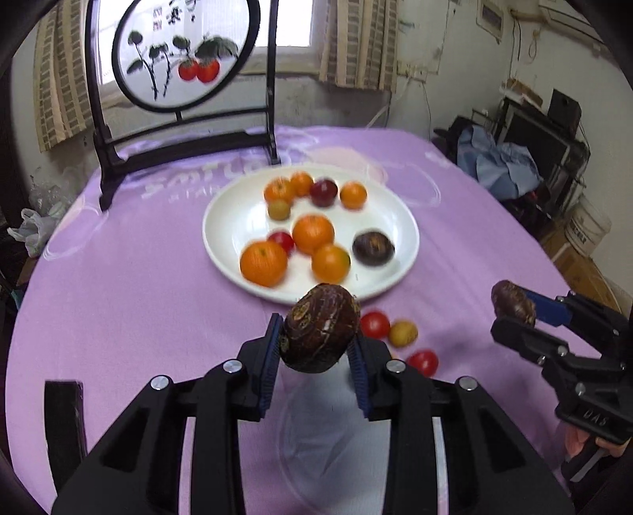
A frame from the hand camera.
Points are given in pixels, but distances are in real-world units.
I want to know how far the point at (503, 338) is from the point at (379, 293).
150mm.

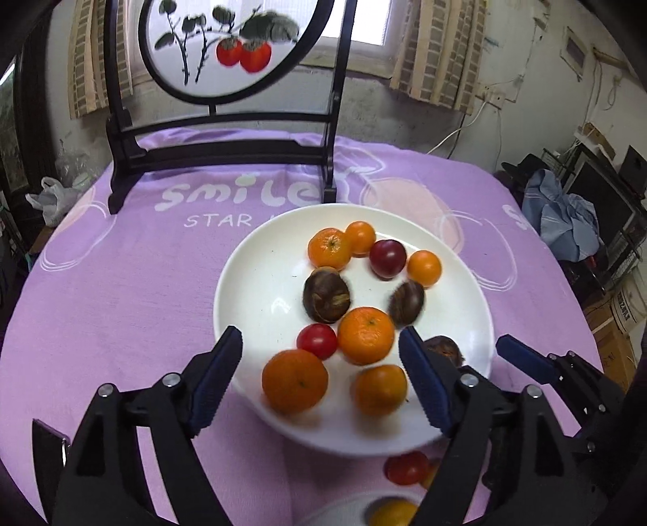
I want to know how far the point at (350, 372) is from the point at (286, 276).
109mm.

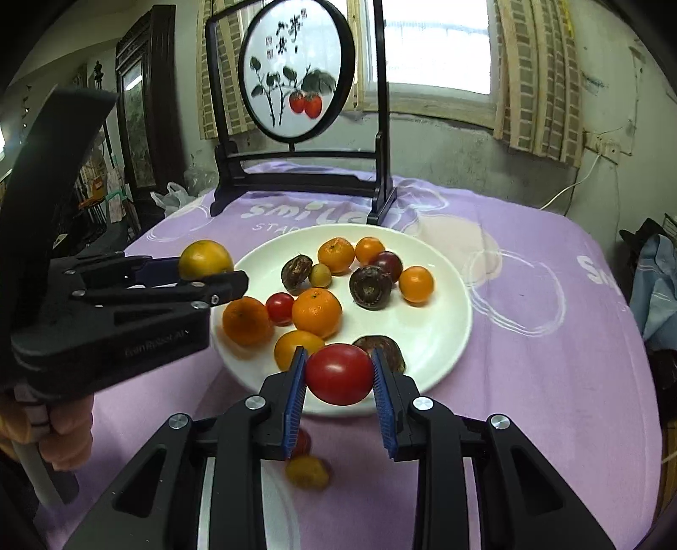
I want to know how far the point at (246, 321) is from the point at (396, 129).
962mm.

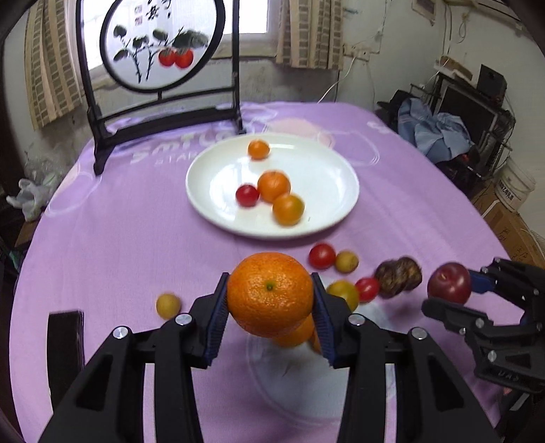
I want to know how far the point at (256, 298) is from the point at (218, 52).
1111mm.

